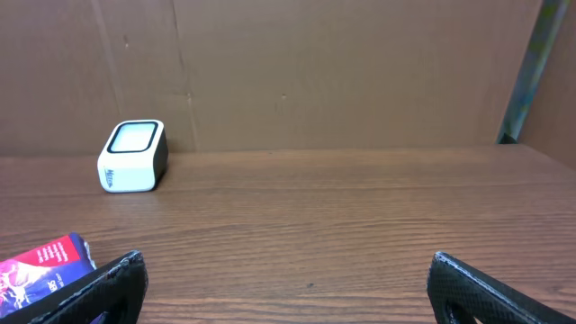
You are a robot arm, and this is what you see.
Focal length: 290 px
1. Quick one: the spot at (163,233) or the spot at (348,58), which is farther out from the camera? Answer in JSON.
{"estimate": "spot at (348,58)"}
2. The spot at (376,230) to the spot at (400,266), how far (centimetres)? Answer in JSON.
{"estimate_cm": 6.6}
3. how far away is the spot at (156,213) from the spot at (502,63)
Measure in centimetres. Answer in JSON.
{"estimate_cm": 70.5}
